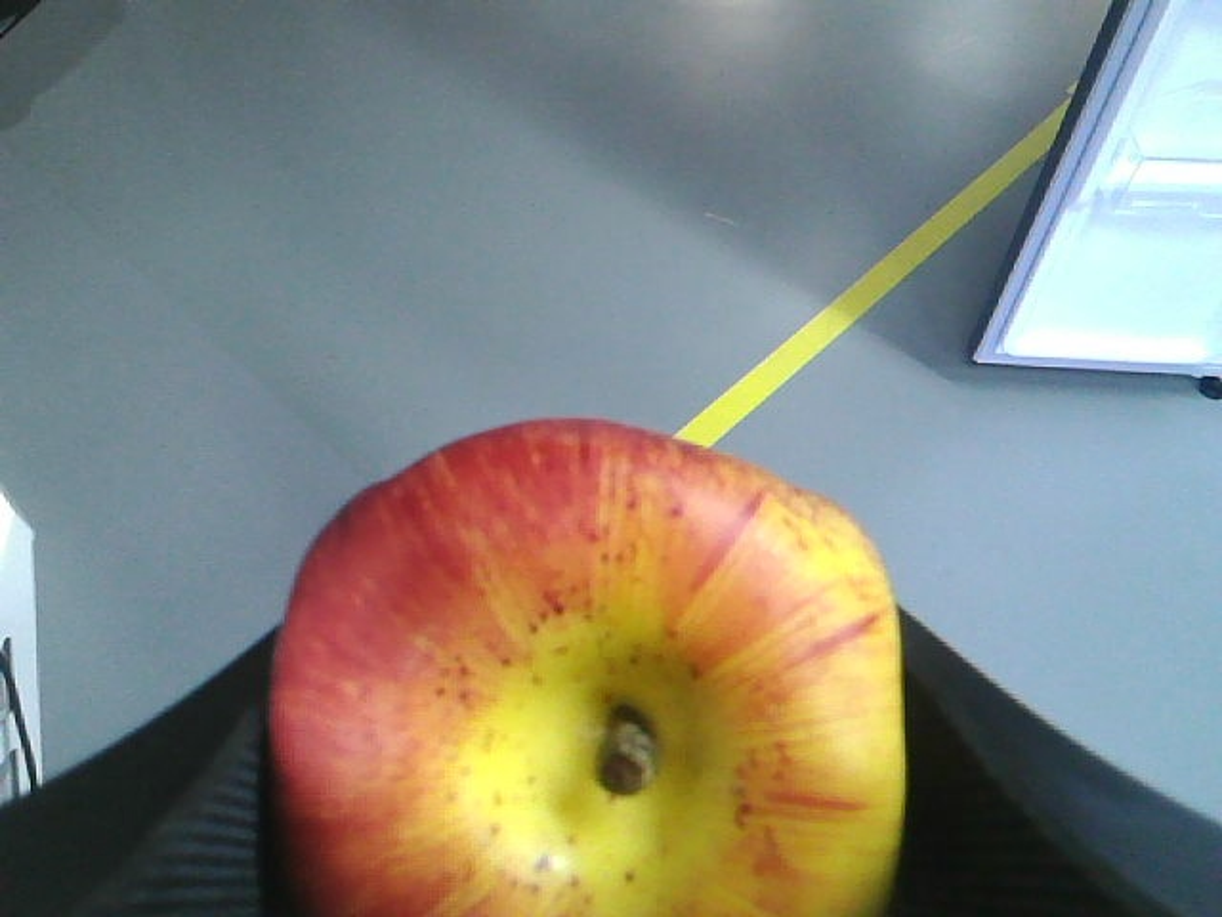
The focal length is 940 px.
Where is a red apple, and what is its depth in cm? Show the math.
Location: (583, 669)
Endpoints: (273, 667), (902, 667)
Apparent size = 902 − 273 = 629 px
Real size ≈ 6.3 cm
Depth = focal length × real size / apparent size = 940 × 6.3 / 629 = 9.4 cm
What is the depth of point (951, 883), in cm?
8.8
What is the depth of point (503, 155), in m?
1.910
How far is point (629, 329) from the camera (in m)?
1.603
